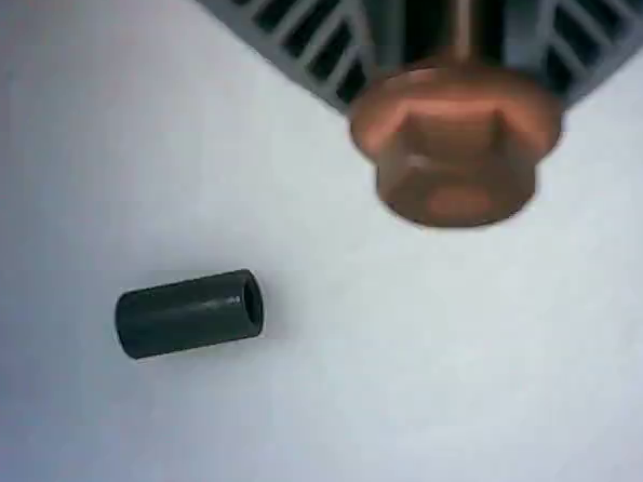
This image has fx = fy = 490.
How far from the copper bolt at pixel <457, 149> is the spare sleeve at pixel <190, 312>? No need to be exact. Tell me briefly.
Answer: Looks like 18 cm.
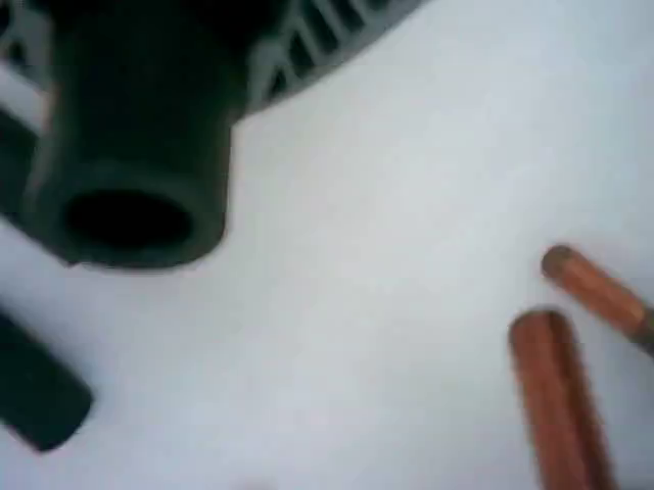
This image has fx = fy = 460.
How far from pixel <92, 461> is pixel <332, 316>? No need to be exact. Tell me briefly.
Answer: Looks like 13 cm.
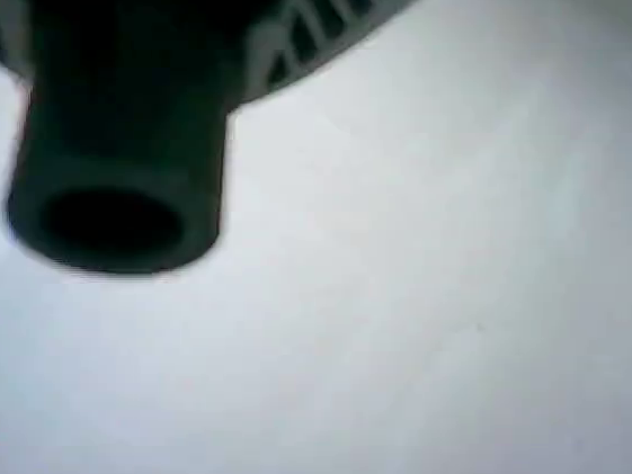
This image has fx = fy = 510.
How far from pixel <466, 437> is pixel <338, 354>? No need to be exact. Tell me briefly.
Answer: Looks like 8 cm.
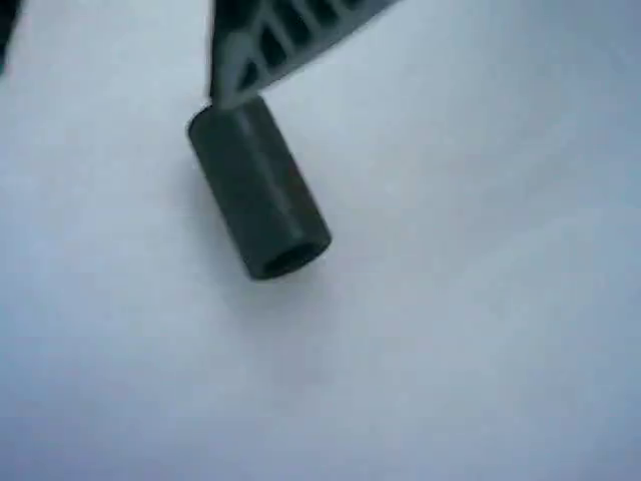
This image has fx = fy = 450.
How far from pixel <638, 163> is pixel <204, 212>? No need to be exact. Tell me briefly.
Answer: Looks like 23 cm.
